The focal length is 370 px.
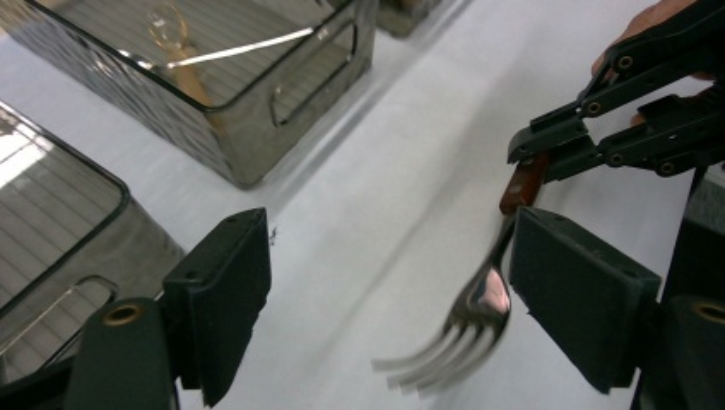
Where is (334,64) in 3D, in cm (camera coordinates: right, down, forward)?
(-1.8, -9.9, 26.0)

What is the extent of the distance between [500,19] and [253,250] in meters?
0.341

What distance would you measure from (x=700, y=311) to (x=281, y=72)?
0.187 meters

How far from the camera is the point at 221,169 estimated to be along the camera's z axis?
22.9 cm

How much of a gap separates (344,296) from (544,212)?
0.455 feet

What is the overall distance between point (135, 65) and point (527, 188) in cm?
20.8

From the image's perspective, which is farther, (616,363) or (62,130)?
(62,130)

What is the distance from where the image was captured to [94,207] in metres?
0.226

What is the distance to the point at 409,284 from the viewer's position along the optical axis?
0.215 meters

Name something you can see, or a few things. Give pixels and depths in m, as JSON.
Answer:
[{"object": "handle", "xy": [520, 183], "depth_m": 0.196}, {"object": "blurred fork tines", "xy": [443, 359], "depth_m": 0.196}]

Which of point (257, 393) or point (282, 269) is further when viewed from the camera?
point (282, 269)

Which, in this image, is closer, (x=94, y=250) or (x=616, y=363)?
(x=616, y=363)

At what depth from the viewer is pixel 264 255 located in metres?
0.095

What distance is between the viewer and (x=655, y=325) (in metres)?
0.063

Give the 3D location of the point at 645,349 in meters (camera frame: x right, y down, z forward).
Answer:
(0.050, 0.025, 0.064)

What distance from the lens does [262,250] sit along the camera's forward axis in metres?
0.093

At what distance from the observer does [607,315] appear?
0.221 ft

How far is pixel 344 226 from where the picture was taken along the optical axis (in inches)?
9.07
